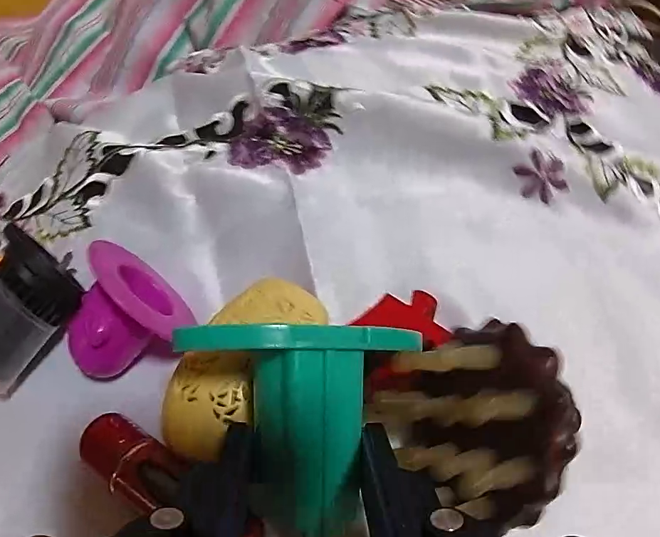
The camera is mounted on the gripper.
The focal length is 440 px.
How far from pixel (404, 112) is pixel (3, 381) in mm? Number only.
242

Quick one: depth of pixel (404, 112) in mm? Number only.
230

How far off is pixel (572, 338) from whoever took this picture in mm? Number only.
161

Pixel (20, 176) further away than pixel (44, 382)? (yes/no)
yes

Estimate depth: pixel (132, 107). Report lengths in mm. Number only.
287

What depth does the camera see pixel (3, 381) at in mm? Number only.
149

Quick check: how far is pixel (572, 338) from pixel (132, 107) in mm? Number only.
314

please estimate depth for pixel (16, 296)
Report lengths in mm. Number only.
143

